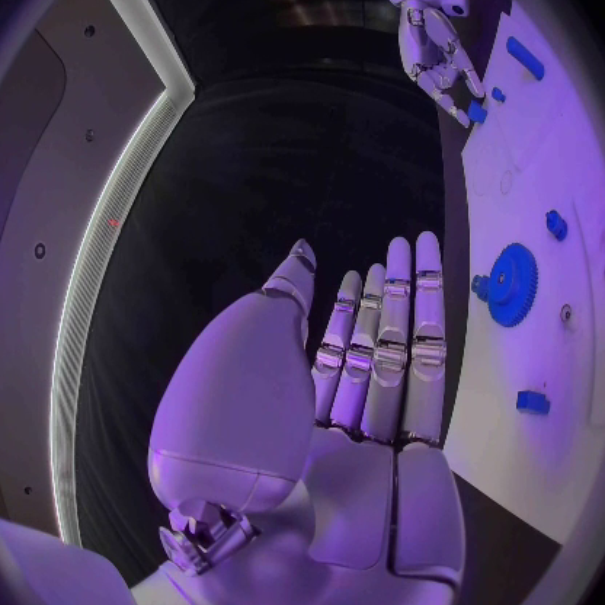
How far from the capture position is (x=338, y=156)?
0.67 m

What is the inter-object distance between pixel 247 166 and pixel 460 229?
2.539 feet

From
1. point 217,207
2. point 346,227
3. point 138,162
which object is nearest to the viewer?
point 346,227

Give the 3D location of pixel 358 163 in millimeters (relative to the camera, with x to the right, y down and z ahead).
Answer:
(209, -407, 643)

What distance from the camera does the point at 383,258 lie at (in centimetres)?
54.7

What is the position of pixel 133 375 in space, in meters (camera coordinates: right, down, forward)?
(-0.691, 0.238, 0.597)

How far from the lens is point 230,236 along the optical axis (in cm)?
66.4

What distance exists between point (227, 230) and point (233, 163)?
303 mm

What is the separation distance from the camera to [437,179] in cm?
56.7

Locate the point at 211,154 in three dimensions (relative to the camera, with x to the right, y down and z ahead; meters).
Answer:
(-0.445, -0.601, 0.821)

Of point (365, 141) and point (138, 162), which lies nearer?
point (365, 141)

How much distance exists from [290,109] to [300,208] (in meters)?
0.54

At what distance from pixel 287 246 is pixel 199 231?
0.38 meters

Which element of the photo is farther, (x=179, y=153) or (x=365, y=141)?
(x=179, y=153)

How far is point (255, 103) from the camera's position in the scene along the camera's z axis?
0.88m

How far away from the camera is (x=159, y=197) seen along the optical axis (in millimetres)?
837

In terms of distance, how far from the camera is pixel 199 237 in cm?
69.3

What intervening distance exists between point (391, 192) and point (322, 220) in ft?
0.83

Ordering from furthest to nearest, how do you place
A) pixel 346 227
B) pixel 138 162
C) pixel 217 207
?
1. pixel 138 162
2. pixel 217 207
3. pixel 346 227

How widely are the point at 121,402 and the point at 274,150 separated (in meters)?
1.09

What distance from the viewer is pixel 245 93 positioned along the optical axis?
3.093 ft

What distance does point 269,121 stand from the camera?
31.62 inches

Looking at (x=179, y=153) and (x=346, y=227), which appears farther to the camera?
(x=179, y=153)
